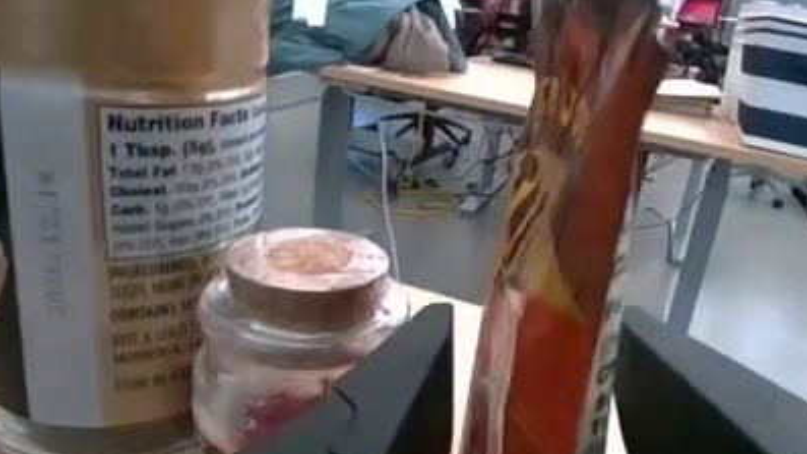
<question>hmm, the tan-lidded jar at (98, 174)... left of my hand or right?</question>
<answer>Left, no doubt.</answer>
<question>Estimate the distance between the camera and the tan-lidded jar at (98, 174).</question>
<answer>About 11.2 cm from the camera.</answer>
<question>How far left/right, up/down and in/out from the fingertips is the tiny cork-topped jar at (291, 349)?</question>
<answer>Head 4.1 cm to the left, 0.4 cm down and 0.1 cm forward.</answer>
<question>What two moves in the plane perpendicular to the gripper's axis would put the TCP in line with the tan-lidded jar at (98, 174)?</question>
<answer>In gripper coordinates, pointing the fingers straight at the tan-lidded jar at (98, 174) calls for a shift of 7.5 cm to the left and 2.4 cm up.</answer>
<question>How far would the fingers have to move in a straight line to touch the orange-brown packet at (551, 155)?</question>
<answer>Looks like 4.4 cm.</answer>
